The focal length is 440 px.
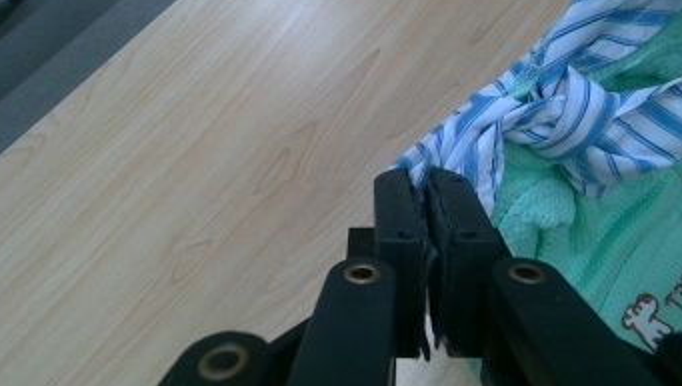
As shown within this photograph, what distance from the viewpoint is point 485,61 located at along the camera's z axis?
0.28 m

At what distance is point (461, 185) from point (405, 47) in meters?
0.23

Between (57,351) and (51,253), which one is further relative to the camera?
(51,253)

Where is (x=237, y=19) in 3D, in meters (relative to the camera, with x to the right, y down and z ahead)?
(-0.082, -0.138, 0.345)

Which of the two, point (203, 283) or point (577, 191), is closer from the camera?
point (577, 191)

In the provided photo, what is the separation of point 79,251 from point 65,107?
0.410ft

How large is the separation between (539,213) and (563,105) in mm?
30

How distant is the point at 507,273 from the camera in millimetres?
67

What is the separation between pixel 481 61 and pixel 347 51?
9.4 cm

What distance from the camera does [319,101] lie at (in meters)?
0.29

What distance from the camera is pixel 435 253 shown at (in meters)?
0.09

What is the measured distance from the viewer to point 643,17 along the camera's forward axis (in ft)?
0.34

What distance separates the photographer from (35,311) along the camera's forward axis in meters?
0.27

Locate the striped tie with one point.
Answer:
[591,121]

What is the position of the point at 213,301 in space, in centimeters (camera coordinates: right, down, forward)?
(-7.1, 6.0, 24.9)

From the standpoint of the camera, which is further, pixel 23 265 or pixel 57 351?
pixel 23 265

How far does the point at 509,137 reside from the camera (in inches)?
3.89

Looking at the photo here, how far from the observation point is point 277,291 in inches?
9.58
